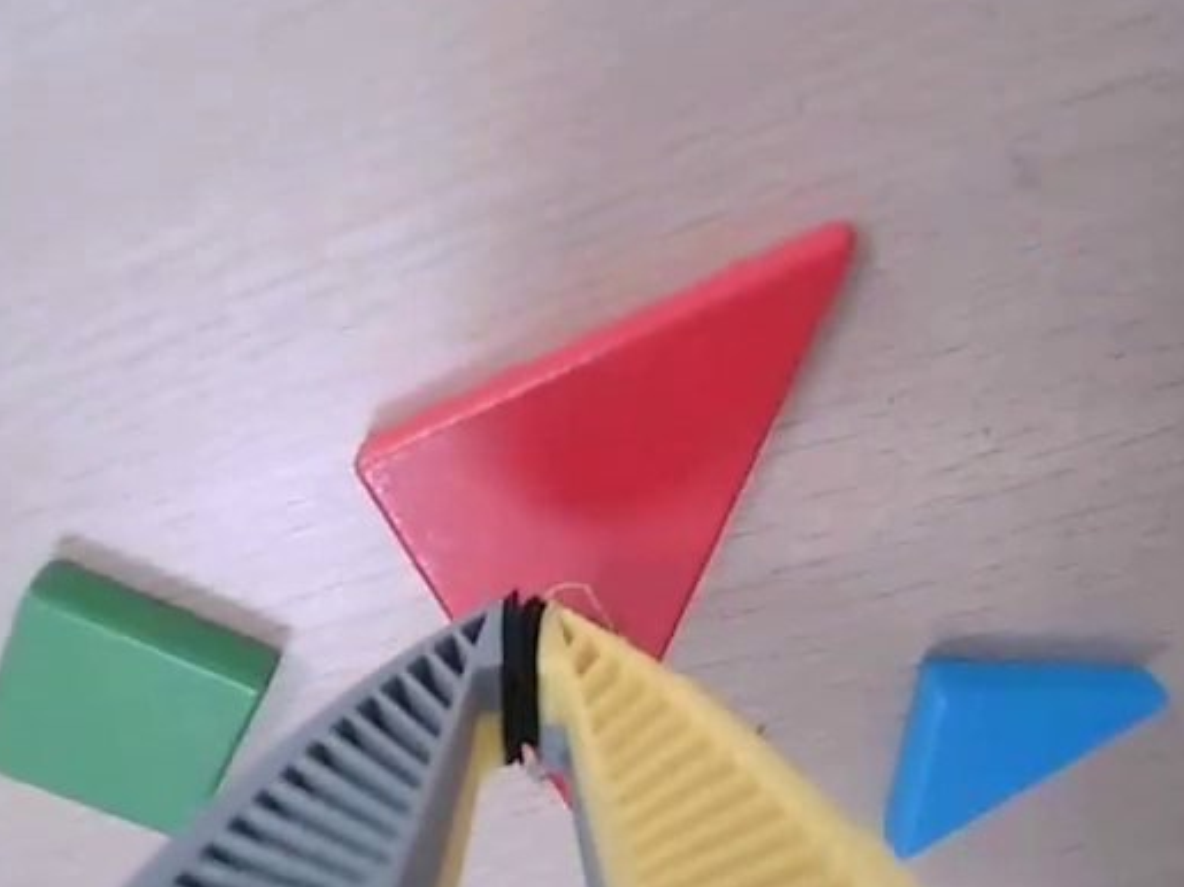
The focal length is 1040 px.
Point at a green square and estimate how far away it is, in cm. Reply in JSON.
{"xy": [116, 685], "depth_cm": 15.0}
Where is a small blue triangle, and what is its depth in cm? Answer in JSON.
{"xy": [1003, 718], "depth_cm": 15.2}
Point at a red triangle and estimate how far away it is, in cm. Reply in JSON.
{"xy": [603, 435], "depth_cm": 13.4}
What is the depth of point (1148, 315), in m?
0.132
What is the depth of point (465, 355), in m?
0.134
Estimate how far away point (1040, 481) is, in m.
0.143
